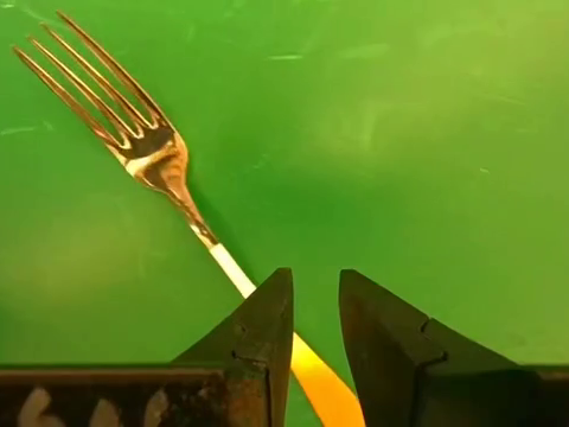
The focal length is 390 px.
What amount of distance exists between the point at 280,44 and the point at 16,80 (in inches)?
3.93

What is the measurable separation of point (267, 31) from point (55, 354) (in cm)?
16.1

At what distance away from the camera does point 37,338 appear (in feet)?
0.538

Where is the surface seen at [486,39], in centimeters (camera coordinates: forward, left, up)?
(14.1, -7.5, 6.4)

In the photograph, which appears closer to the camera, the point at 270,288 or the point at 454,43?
the point at 270,288

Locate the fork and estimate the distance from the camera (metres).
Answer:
[155,148], 0.147 metres

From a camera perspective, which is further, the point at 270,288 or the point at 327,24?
the point at 327,24

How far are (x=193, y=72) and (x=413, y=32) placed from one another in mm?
82

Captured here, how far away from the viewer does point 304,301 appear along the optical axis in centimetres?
16.3

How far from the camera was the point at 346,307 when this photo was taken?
90 mm

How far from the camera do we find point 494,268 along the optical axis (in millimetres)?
161

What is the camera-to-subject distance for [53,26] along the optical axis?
139mm

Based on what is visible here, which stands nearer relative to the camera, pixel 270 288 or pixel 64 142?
pixel 270 288

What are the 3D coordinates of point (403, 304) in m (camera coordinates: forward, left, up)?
(0.081, -0.025, -0.019)

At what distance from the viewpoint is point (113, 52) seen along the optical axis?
141 millimetres

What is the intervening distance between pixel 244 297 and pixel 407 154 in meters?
0.087

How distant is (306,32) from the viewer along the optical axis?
0.459 feet

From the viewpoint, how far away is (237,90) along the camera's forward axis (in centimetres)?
14.4

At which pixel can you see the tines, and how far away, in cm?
(96,77), 14.2 cm
